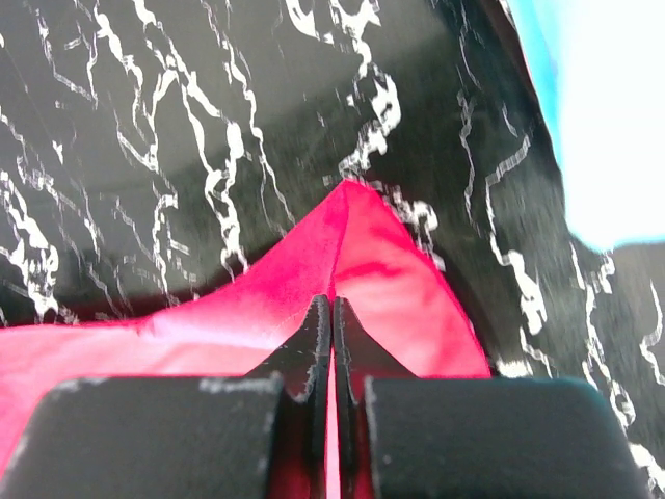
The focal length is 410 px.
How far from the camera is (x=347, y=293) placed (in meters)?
0.272

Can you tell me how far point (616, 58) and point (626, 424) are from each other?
0.730 ft

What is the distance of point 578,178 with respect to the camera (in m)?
0.194

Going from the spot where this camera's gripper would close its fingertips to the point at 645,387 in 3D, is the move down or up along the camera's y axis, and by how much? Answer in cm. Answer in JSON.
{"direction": "down", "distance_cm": 6.3}

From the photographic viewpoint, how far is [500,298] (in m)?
0.259

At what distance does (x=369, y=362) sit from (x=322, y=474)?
0.083ft

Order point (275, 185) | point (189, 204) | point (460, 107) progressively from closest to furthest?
point (460, 107) < point (275, 185) < point (189, 204)

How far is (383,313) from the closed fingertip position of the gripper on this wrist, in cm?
12.5

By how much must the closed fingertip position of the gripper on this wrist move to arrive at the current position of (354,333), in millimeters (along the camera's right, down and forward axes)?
(6, 1, -43)

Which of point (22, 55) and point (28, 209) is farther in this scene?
point (28, 209)

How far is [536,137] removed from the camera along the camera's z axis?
8.99 inches

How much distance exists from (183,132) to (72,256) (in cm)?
16.2

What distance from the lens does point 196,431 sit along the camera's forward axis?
0.031 meters

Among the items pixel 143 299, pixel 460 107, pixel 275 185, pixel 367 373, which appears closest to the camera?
pixel 367 373

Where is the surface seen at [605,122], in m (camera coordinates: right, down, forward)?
(0.119, -0.058, 0.178)

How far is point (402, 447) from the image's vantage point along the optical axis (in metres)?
0.031

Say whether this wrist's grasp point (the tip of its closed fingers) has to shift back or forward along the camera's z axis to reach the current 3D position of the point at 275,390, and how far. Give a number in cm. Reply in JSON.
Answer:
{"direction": "back", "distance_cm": 11.3}

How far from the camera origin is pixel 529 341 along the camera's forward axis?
0.856 ft

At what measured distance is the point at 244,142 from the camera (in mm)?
278

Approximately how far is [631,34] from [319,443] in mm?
199

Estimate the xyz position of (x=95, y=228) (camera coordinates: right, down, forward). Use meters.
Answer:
(-0.200, -0.021, 0.335)

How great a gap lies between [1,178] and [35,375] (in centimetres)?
18.2

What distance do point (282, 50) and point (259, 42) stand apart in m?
0.017

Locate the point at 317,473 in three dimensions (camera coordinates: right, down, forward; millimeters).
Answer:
(-3, 36, 66)

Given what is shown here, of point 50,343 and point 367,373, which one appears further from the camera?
point 50,343

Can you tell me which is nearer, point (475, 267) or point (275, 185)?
point (475, 267)

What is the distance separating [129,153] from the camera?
306 mm
